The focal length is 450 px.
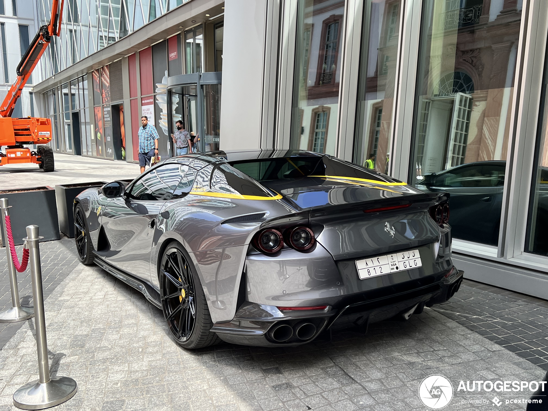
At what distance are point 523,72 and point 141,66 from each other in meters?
20.6

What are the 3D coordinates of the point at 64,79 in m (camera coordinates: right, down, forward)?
(-15.88, -9.57, 34.34)

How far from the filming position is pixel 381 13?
273 inches

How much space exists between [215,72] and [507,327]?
11.8m

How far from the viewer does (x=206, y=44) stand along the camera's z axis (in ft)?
55.5

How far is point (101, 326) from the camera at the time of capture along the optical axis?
3756 mm

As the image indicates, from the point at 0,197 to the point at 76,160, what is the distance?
80.0 feet

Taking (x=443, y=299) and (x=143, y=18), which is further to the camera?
(x=143, y=18)

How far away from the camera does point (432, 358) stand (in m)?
3.04

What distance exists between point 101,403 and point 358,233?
181cm

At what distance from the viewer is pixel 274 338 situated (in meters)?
2.61

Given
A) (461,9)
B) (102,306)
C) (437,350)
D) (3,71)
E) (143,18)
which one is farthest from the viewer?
(3,71)

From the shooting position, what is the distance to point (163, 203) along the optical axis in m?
3.64

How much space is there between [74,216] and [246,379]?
3.95 m

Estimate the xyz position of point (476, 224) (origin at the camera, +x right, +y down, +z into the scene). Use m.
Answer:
(2.40, 0.23, 5.37)

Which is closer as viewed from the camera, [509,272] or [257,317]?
[257,317]

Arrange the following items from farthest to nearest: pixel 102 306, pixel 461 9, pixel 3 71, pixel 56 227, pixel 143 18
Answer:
pixel 3 71 → pixel 143 18 → pixel 56 227 → pixel 461 9 → pixel 102 306

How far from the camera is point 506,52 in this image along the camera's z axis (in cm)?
518

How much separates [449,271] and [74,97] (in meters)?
35.4

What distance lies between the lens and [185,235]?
10.1 feet

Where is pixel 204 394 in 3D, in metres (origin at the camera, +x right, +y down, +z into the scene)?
(-0.42, 1.13, 2.70)

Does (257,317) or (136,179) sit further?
(136,179)

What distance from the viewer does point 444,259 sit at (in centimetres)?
312
